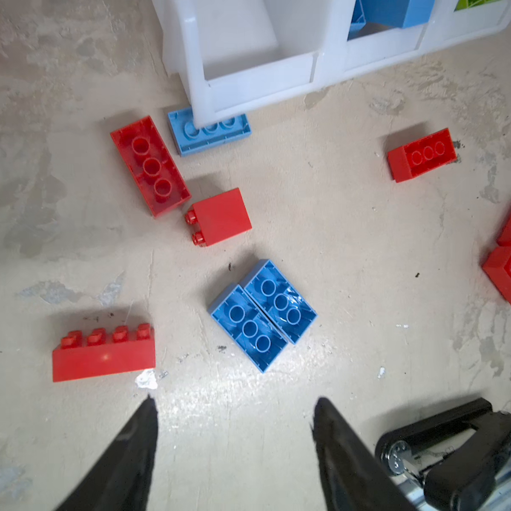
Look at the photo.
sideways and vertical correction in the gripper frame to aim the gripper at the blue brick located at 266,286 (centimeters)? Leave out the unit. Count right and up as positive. (2.9, -4.8)
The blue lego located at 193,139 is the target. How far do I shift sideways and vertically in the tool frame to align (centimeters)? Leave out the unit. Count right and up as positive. (-3.1, 5.7)
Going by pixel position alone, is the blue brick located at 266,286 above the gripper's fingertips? yes
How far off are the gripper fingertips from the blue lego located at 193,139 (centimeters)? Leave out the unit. 19.4
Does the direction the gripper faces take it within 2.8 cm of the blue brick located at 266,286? no
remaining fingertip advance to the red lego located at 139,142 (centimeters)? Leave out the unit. 16.5
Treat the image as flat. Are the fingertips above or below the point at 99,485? above
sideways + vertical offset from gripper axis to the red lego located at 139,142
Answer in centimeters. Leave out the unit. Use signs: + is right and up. (-6.9, 5.7)
